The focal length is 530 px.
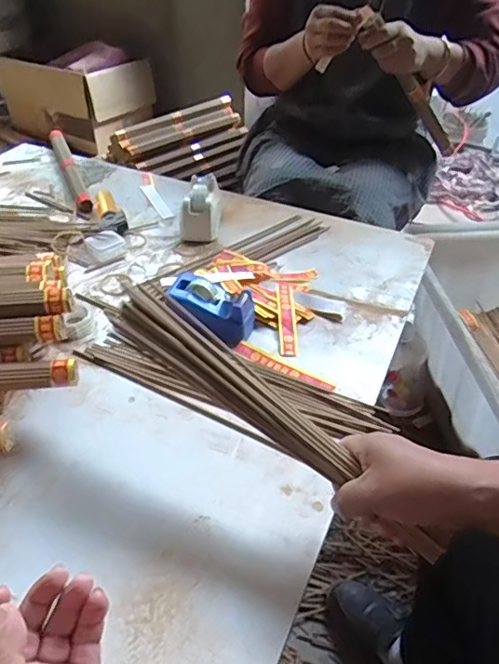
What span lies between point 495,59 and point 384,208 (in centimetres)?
34.0

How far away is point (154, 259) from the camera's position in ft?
2.443

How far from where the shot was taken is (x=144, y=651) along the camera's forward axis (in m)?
0.375

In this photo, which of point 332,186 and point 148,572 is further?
point 332,186

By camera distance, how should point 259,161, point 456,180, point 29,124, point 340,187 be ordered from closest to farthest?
point 340,187
point 259,161
point 456,180
point 29,124

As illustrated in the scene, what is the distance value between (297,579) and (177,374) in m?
0.246

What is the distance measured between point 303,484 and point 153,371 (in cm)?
20.7

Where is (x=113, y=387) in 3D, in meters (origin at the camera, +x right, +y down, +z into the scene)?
(-0.145, 0.059, 0.564)

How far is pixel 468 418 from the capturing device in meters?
0.817

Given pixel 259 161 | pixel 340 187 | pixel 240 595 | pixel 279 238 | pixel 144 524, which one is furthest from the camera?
pixel 259 161

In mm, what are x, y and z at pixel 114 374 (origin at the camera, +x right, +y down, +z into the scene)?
(-147, 46, 578)

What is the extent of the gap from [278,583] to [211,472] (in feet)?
0.370

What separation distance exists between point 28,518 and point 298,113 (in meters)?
0.890

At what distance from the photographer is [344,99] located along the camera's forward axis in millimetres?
976

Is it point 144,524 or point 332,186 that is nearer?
point 144,524

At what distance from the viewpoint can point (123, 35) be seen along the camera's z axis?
6.562 ft

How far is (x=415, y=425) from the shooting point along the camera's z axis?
1049mm

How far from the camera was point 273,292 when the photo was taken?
2.187 feet

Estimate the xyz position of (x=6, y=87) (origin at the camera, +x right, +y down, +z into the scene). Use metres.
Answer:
(-0.919, -0.923, 2.009)

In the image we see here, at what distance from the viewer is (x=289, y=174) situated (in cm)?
90.8

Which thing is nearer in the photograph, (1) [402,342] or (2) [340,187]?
(2) [340,187]

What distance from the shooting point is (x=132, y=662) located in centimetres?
37.0

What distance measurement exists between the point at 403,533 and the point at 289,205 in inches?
23.86
